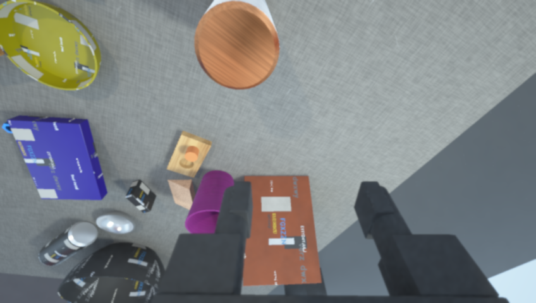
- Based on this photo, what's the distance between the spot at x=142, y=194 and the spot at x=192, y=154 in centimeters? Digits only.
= 15
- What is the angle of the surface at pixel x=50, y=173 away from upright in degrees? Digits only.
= 77
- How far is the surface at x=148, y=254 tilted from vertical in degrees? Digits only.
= 34
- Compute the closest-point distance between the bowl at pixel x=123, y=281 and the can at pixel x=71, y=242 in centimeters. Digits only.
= 2
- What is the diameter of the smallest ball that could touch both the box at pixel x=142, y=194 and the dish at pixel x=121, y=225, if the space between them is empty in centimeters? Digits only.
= 7
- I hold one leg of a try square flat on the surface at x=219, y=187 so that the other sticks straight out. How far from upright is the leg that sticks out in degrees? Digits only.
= 82
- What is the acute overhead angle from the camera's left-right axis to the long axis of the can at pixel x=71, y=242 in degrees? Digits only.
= 36
